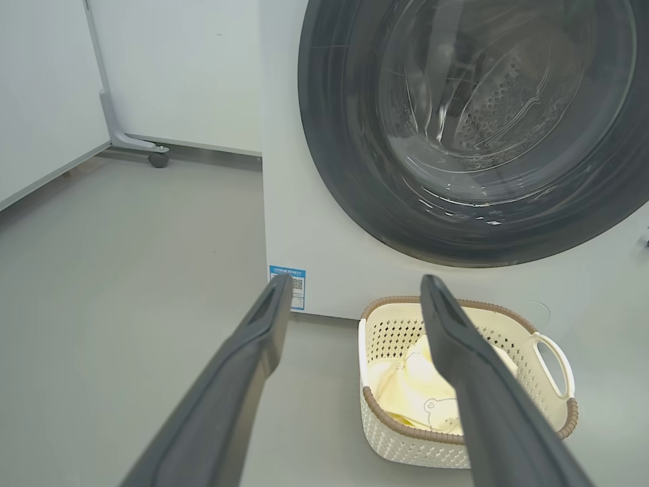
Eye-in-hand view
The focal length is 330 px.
**Question:** Which is nearer in depth, point (610, 100) or point (228, 272)?
**Answer:** point (610, 100)

**Question:** Let me check the distance from point (610, 100) to point (489, 268).
**Answer:** 28.4 cm

**Question:** I'm trying to tell which is farther from the camera, point (401, 93) or point (101, 320).
**Answer:** point (101, 320)

